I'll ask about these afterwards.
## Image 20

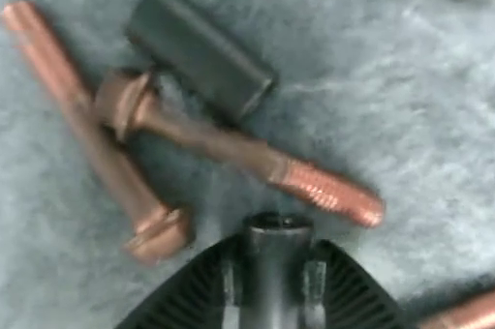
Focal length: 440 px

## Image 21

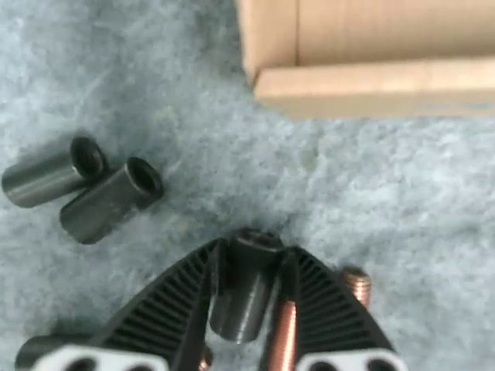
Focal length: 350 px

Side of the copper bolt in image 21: right.
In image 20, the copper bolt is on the left.
